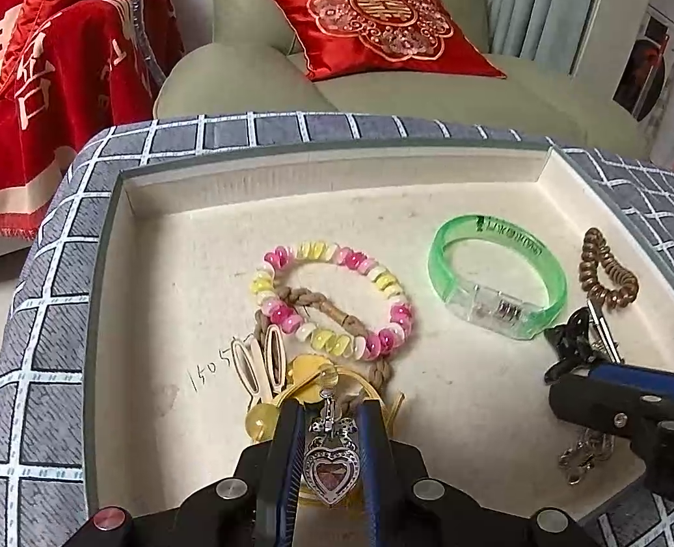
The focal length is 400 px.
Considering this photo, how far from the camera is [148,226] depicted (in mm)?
201

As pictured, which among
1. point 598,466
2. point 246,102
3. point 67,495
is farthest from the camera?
point 246,102

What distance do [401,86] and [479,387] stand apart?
59.8 centimetres

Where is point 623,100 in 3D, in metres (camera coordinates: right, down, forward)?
(1.165, -0.743, 1.226)

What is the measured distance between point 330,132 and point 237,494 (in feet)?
0.886

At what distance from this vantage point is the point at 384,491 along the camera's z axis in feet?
0.251

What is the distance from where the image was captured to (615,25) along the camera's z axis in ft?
2.701

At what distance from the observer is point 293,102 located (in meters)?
0.503

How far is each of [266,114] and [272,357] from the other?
22.8 centimetres

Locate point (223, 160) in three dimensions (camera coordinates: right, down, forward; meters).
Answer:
(-0.059, -0.060, 0.201)

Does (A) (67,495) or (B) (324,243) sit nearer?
(A) (67,495)

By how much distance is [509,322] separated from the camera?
6.57 inches

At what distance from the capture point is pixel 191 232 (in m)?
0.202

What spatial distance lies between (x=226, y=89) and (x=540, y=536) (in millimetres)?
559

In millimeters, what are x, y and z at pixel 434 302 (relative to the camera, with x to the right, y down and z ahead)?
(45, 13, 182)

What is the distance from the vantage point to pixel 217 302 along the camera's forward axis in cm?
17.2

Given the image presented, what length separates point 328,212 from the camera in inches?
8.69

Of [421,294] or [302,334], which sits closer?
[302,334]

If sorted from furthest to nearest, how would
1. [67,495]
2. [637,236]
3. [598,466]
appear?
[637,236], [598,466], [67,495]

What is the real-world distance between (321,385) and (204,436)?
47 millimetres

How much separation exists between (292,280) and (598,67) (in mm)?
1312

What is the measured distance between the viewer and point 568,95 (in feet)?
2.347
